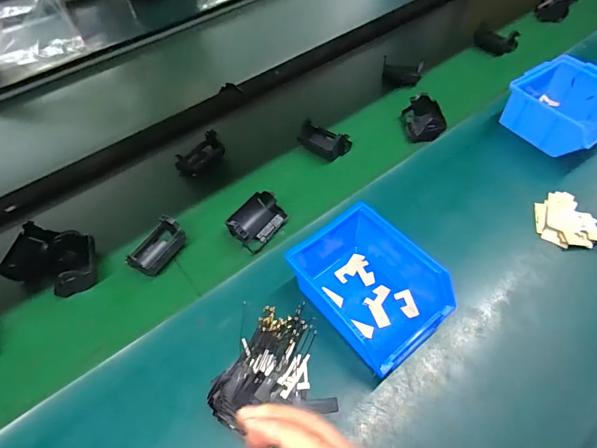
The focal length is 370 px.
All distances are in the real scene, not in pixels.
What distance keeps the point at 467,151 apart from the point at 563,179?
12.6 cm

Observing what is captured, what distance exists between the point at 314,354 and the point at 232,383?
0.087 m

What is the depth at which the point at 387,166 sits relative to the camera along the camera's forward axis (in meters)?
0.532

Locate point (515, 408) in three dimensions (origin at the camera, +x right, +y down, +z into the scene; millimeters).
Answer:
(200, 171, 330)

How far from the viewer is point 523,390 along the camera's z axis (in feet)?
1.112

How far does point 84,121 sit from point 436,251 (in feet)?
2.182

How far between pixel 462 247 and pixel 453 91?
40.3 cm

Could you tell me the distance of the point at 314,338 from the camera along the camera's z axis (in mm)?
385

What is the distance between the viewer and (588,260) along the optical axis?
0.415m

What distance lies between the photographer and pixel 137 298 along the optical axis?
18.06 inches

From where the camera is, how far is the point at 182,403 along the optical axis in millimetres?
357

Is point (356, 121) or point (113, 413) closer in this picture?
point (113, 413)

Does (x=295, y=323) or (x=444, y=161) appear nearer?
(x=295, y=323)

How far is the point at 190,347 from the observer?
385 mm

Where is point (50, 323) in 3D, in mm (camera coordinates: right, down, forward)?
(-290, 117, 435)

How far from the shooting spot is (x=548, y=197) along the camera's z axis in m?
0.470

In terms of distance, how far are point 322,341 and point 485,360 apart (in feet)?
0.531

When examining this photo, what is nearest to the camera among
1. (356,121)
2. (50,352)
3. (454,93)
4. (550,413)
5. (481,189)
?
(550,413)

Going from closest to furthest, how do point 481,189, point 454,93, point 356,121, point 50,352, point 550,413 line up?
1. point 550,413
2. point 50,352
3. point 481,189
4. point 356,121
5. point 454,93

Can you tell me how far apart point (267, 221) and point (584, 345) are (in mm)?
375

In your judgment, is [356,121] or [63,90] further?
[63,90]

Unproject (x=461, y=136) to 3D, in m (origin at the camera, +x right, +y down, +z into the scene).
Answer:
(0.241, -0.128, 0.545)

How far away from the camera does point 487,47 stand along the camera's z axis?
68.8 cm
